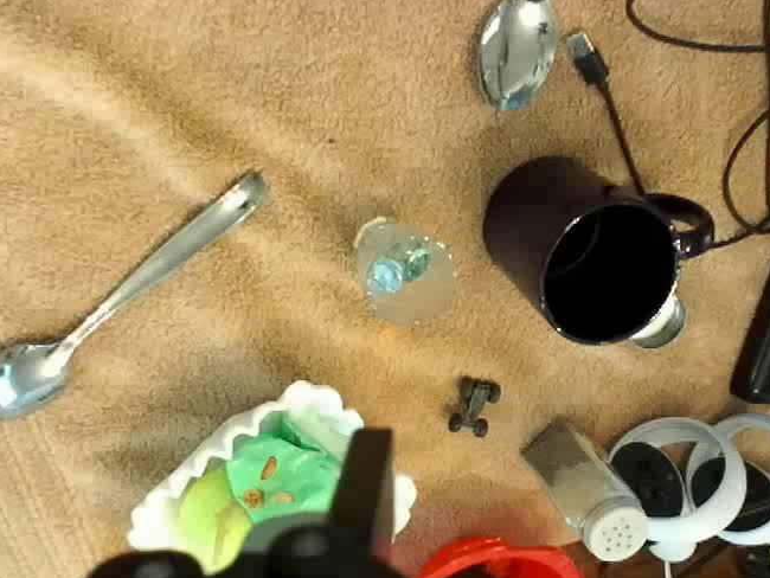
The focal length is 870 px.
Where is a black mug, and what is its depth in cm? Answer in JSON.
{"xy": [608, 245], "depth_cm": 52.4}
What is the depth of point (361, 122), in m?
0.474
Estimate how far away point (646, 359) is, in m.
0.601
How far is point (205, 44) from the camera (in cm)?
43.7
